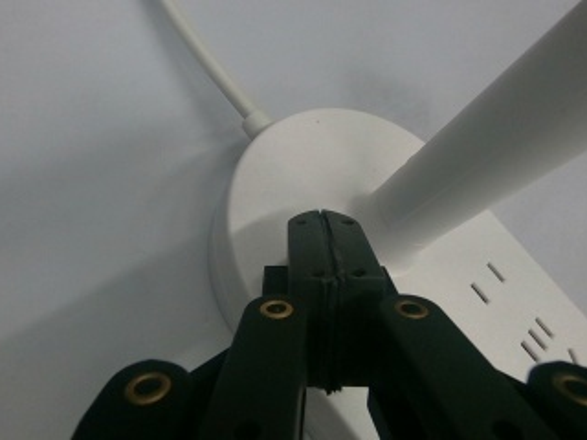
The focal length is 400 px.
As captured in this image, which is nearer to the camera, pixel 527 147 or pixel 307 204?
pixel 527 147

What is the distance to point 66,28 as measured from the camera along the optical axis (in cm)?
15.4

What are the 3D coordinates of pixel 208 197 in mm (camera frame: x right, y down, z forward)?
(-31, -8, 145)

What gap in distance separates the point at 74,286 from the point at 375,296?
0.090 m

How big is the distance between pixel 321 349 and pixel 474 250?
8.7 cm

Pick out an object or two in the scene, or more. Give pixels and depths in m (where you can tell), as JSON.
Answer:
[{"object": "white tube", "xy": [527, 118], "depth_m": 0.073}, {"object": "white cord", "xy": [215, 70]}]

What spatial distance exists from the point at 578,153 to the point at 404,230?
0.036m

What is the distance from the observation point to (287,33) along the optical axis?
20.4 centimetres

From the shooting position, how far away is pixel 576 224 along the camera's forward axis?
0.734ft

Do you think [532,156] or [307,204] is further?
[307,204]

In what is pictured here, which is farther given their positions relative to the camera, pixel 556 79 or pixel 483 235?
pixel 483 235

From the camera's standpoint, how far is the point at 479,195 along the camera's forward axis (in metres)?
0.089

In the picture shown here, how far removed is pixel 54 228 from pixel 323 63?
0.147 m

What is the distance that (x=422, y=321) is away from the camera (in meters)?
0.067

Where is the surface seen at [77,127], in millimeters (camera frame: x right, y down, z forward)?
(-76, -33, 137)

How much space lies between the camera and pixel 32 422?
0.098m

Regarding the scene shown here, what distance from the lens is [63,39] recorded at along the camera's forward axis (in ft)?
0.495

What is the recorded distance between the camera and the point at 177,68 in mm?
165
